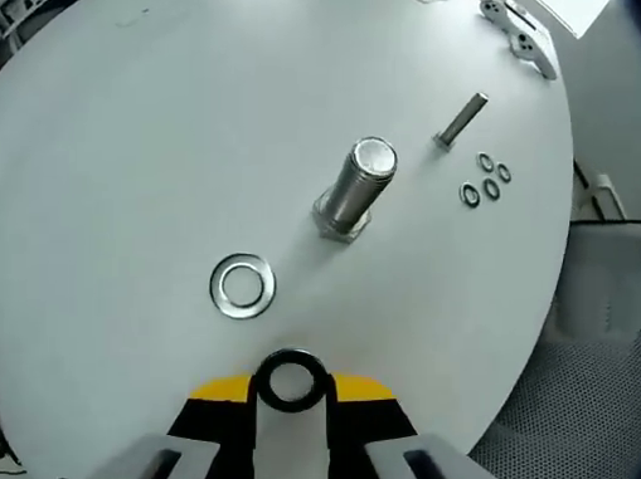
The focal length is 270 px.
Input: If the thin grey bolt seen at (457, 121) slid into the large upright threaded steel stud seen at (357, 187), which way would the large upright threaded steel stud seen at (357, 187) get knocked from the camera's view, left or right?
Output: Left
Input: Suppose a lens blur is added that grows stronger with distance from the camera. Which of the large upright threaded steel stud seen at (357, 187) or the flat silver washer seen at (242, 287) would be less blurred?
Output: The large upright threaded steel stud
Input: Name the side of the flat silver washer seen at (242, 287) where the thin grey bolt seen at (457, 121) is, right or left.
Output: Right
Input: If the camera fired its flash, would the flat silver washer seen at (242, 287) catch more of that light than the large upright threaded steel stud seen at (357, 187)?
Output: No
